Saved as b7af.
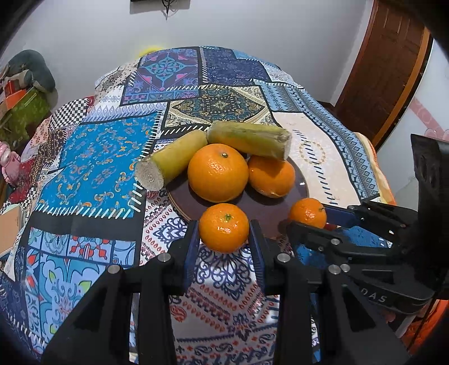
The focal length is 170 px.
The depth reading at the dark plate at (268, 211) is 206 mm.
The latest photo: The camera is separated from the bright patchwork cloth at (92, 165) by 209 mm.
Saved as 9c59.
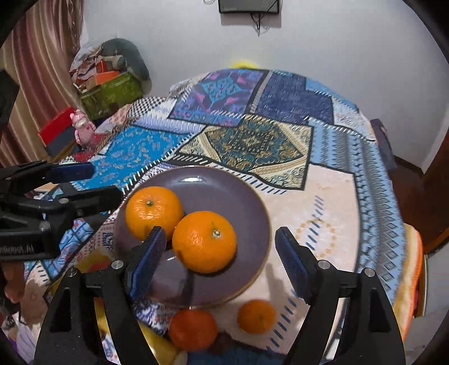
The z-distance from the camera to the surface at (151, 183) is 244 mm.
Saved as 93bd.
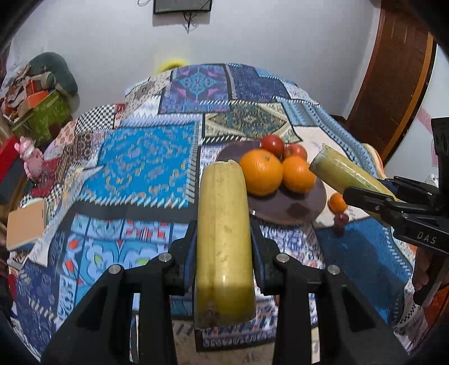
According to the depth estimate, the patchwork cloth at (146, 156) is 294 mm from the camera.
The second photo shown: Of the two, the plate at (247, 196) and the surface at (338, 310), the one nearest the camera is the surface at (338, 310).
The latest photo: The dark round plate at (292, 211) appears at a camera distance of 240 mm.
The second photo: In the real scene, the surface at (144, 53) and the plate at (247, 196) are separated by 1625 mm, point to point.
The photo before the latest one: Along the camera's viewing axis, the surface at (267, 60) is 965 mm out.
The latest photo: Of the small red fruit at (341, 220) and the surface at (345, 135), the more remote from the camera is the surface at (345, 135).
